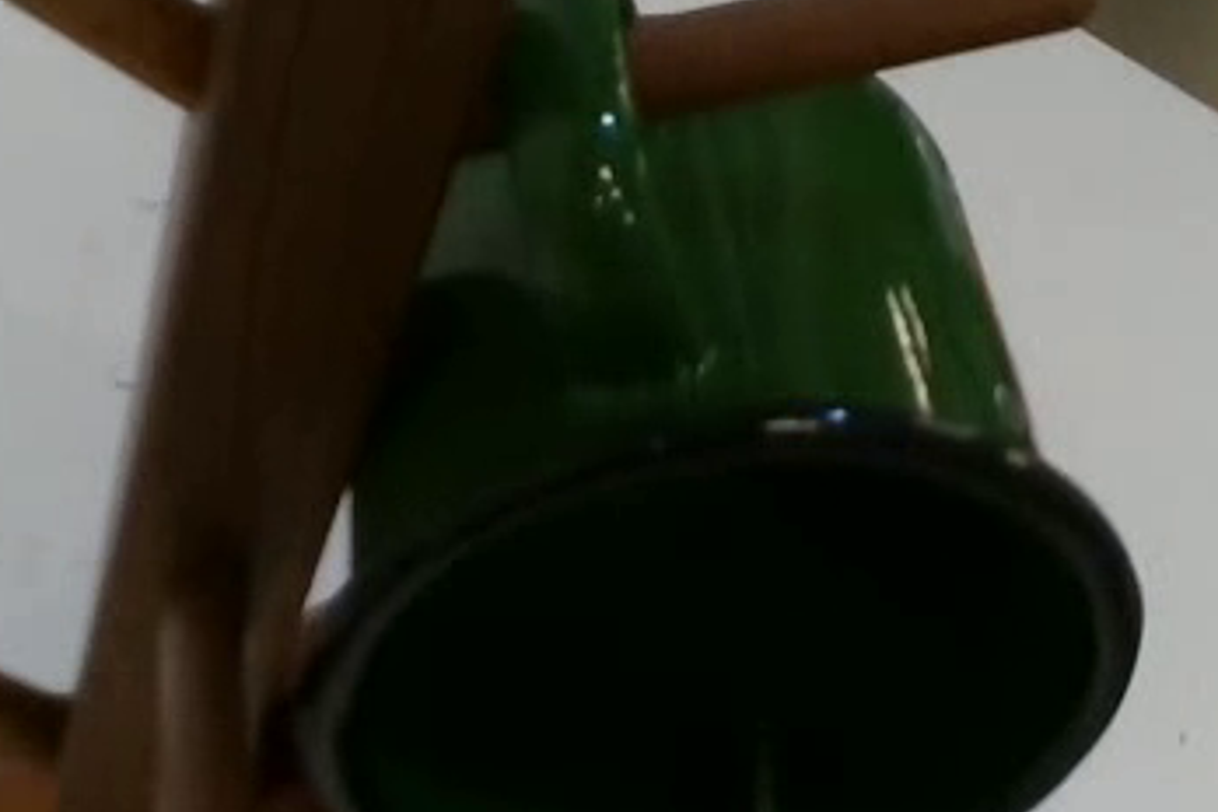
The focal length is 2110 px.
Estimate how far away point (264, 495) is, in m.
0.232
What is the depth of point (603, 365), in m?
0.203
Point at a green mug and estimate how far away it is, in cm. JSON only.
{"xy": [792, 575], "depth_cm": 26.5}
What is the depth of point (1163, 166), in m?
0.687
